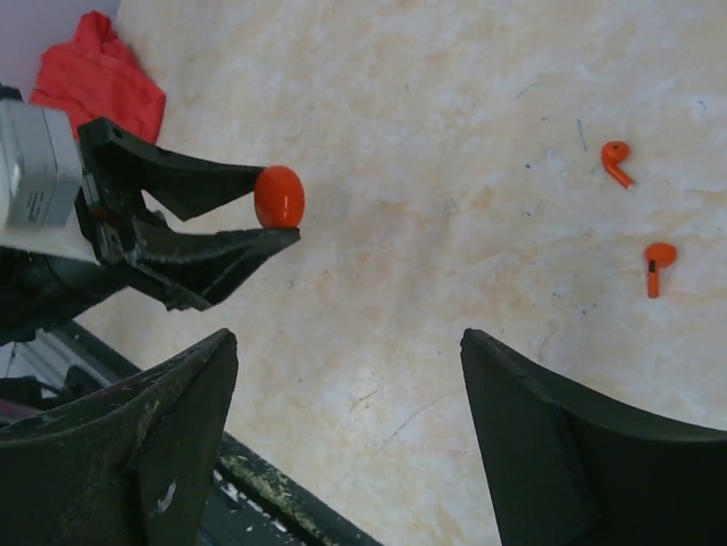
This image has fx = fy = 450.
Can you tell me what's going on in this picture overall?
A camera looks down on a pale, marbled-looking surface, with the dark jaws of its own gripper at the bottom edge. A second black gripper reaches in from the left holding a small, rounded orange-red object, and two orange-red pieces that look like earbuds lie on the right. A crumpled red cloth sits in the upper left corner.
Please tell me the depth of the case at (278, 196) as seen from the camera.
~299 mm
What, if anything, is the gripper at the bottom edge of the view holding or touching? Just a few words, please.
Nothing that I can see
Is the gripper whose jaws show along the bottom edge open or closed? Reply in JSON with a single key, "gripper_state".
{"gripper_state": "open"}
